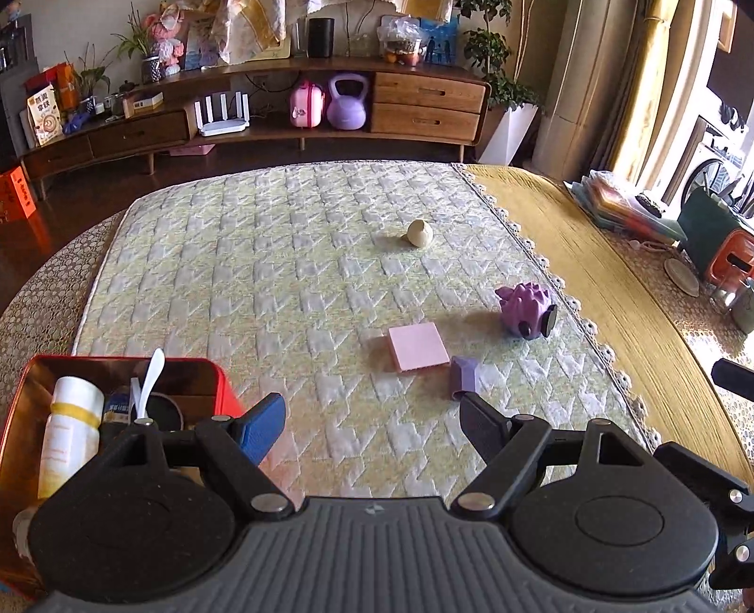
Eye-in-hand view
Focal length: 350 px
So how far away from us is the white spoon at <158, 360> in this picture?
around 19.1 cm
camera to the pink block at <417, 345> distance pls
around 28.7 cm
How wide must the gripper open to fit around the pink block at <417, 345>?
around 4.4 cm
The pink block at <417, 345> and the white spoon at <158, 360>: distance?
around 19.6 cm
